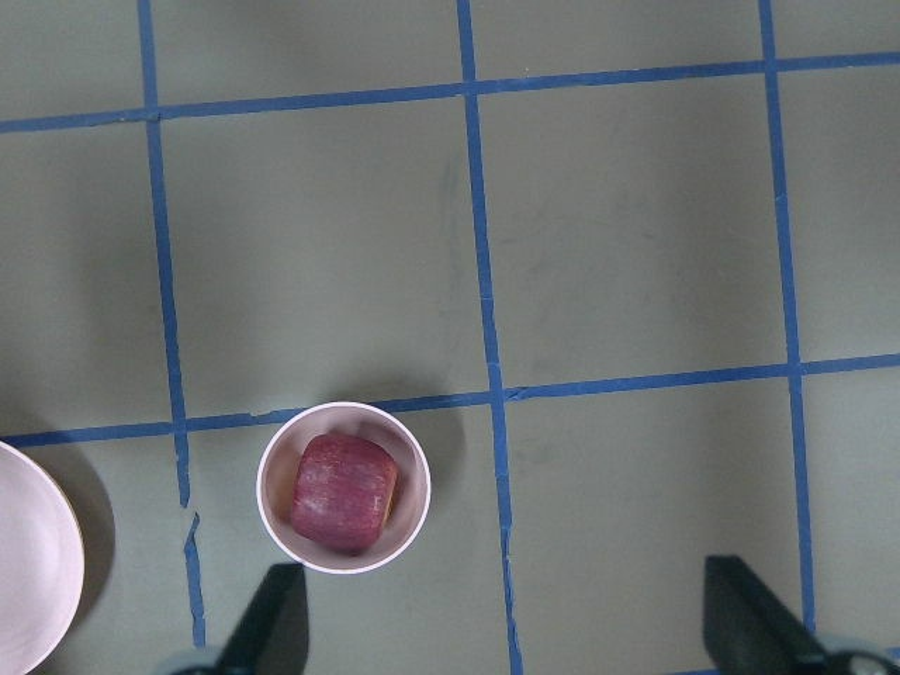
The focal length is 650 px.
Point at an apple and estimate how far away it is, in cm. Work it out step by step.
Position in the image: (345, 484)
Opposite edges: (329, 547), (356, 438)
Apparent span = √((356 − 329)² + (547 − 438)²) = 112 px
Real span ≈ 7.8 cm
Distance from the camera = focal length × real span ÷ apparent span = 650 × 7.8 ÷ 112 = 45.3 cm
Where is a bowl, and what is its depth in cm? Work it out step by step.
Position in the image: (360, 421)
Opposite edges: (256, 487), (431, 487)
Apparent span = 431 − 256 = 175 px
Real span ≈ 12.1 cm
Distance from the camera = focal length × real span ÷ apparent span = 650 × 12.1 ÷ 175 = 44.9 cm
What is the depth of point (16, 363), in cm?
49.9
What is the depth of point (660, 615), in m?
0.515
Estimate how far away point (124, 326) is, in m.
0.502
